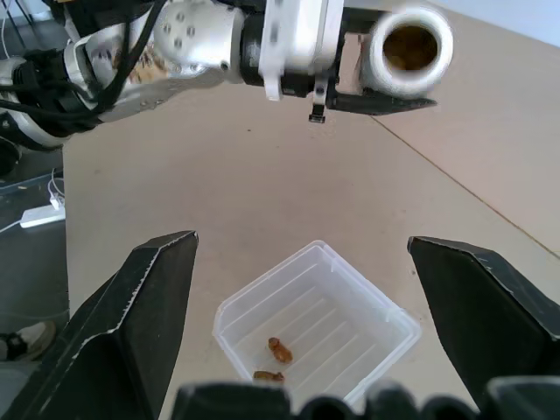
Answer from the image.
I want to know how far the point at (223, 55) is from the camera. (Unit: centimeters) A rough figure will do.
Looks like 22 cm.
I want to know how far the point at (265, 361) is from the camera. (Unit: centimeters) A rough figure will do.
Looks like 25 cm.
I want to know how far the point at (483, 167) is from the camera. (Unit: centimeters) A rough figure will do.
Looks like 38 cm.
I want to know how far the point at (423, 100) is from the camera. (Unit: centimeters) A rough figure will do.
Looks like 19 cm.
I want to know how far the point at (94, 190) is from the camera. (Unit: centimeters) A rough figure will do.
Looks like 39 cm.
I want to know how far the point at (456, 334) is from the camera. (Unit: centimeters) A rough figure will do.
Looks like 8 cm.
